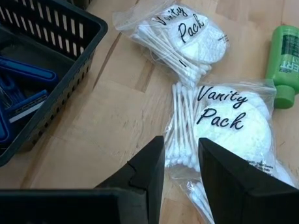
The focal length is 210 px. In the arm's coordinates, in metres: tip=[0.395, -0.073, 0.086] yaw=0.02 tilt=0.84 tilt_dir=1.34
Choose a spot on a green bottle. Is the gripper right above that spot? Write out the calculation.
Green bottle: pixel (286, 61)
Spot straight below the gripper: (151, 169)
Error right in the image ≈ 0.128 m
Error up in the image ≈ 0.105 m
Image right, in the arm's axes = (cos(yaw), sin(yaw)) = (cos(0.02), sin(0.02)) = (1.000, 0.020)
Image up, in the arm's axes = (-sin(yaw), cos(yaw)) = (-0.020, 1.000)
Move = error right * image right + error up * image up = 0.128 * (1.000, 0.020) + 0.105 * (-0.020, 1.000) = (0.126, 0.108) m
Goal = tip + move = (0.395, -0.073) + (0.126, 0.108) = (0.521, 0.035) m
Length of the move = sqrt(0.126^2 + 0.108^2) = 0.166 m
Lined up (within 0.02 m)? 0.166 >= 0.02, so no
